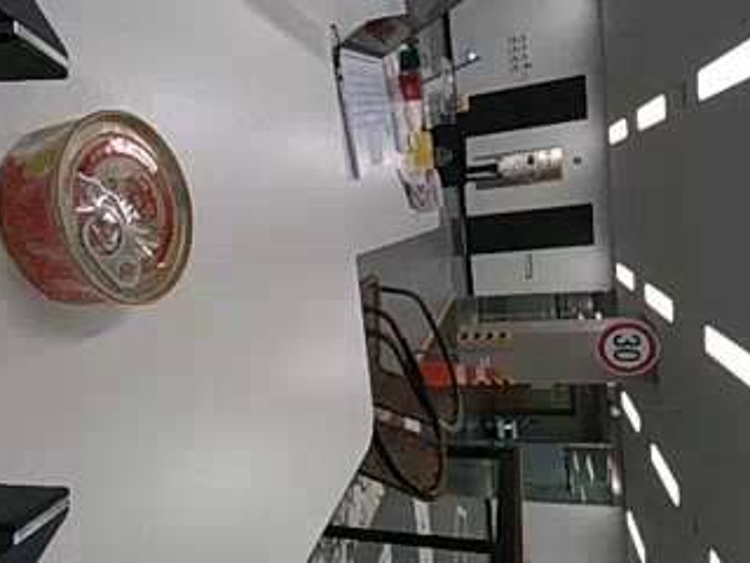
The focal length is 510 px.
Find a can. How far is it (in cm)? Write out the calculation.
Pixel: (97, 207)
Opposite edges: (93, 113), (93, 303)
Apparent size = 303 − 113 = 190 px
True size ≈ 7.1 cm
Distance = focal length × true size / apparent size = 510 × 7.1 / 190 = 19.1 cm
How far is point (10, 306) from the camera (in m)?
0.182
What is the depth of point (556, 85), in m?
7.207
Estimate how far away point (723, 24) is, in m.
3.969
